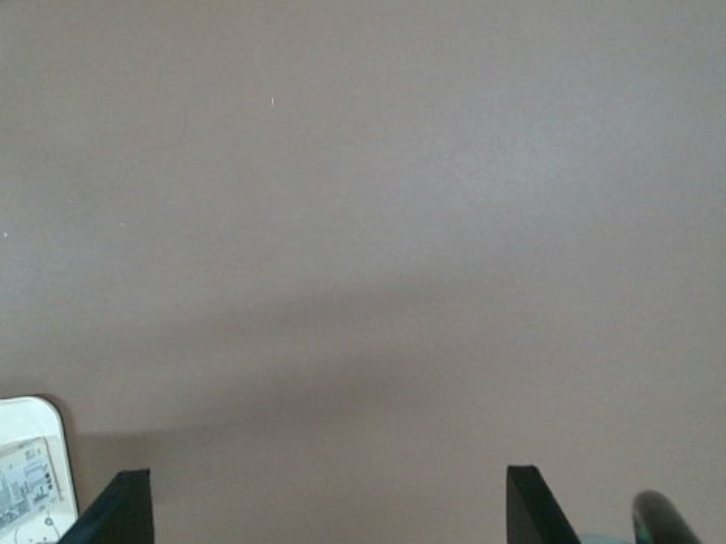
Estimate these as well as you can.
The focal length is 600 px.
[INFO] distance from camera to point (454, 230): 590 mm
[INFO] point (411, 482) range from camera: 620 mm
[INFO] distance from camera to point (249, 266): 619 mm
